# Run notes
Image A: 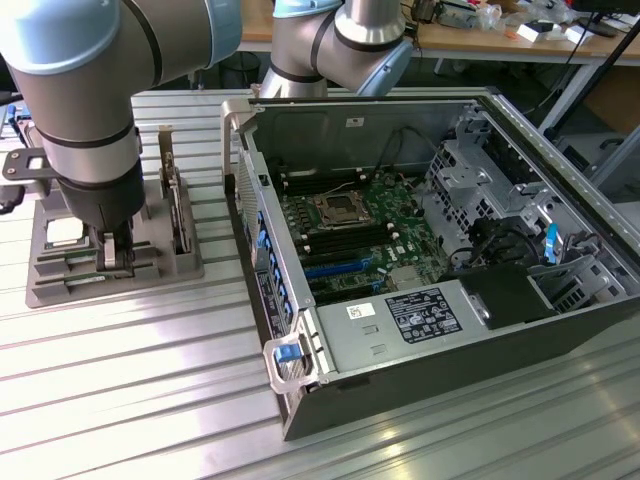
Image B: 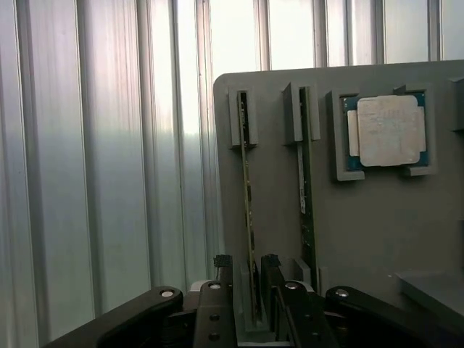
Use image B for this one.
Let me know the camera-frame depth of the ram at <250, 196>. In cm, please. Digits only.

18.0

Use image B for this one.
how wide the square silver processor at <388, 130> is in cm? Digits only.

4.3

